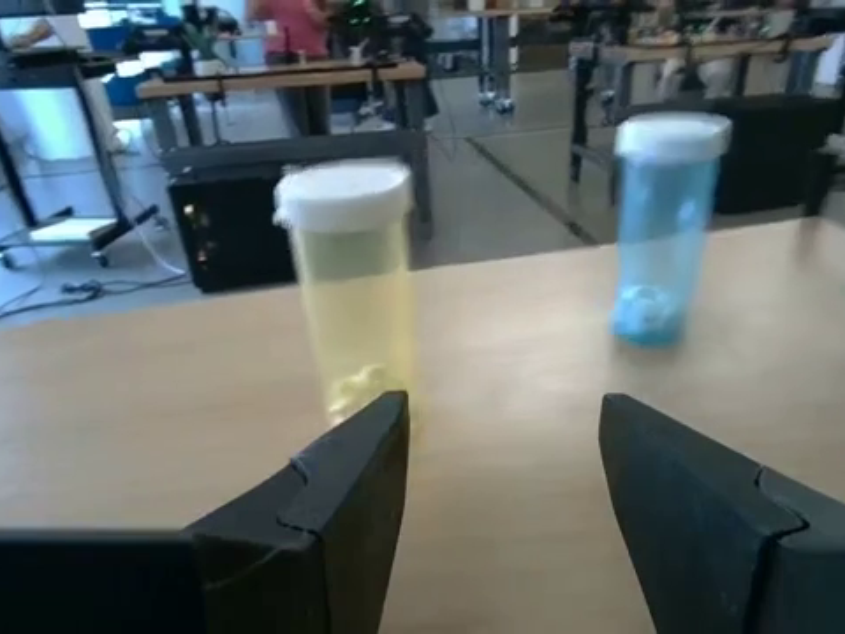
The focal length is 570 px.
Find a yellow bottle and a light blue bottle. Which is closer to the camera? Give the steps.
Yellow bottle: at (344, 201), depth ≈ 11.2 cm
Light blue bottle: at (673, 143), depth ≈ 14.5 cm
Depths: 11.2 < 14.5
Closer to the camera: yellow bottle
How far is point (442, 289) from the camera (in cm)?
21.0
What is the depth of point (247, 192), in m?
2.44
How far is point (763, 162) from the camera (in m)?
3.03
